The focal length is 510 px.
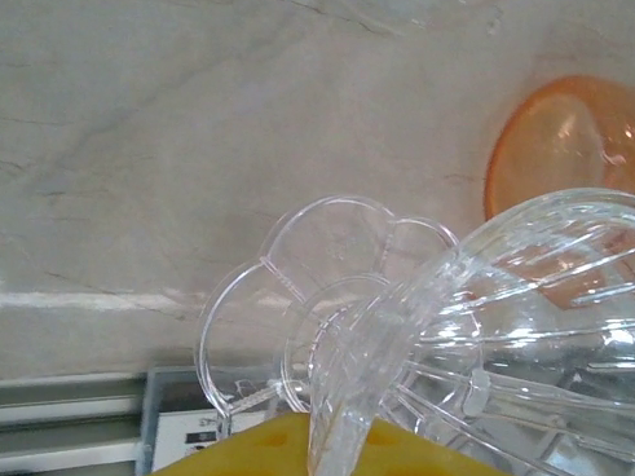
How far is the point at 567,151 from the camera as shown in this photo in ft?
0.90

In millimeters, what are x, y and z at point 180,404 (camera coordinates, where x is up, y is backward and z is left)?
(-68, -204, 56)

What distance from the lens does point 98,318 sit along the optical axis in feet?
0.63

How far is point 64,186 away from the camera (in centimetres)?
17.7

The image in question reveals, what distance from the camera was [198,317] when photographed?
210 mm

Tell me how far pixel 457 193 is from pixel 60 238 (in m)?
0.18

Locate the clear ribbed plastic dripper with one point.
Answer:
[572, 364]

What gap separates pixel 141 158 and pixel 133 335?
0.07 meters

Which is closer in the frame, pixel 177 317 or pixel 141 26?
pixel 141 26

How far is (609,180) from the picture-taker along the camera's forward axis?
0.29 meters

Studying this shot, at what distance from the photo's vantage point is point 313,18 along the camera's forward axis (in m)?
0.20

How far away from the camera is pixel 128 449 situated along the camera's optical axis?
0.690 ft

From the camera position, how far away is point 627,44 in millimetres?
273

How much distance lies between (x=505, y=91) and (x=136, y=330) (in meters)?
0.20

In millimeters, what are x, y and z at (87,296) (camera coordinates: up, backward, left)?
(-22, -190, 86)

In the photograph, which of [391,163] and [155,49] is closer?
[155,49]

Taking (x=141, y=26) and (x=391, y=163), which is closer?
(x=141, y=26)

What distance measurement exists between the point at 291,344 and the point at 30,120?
13.5 centimetres
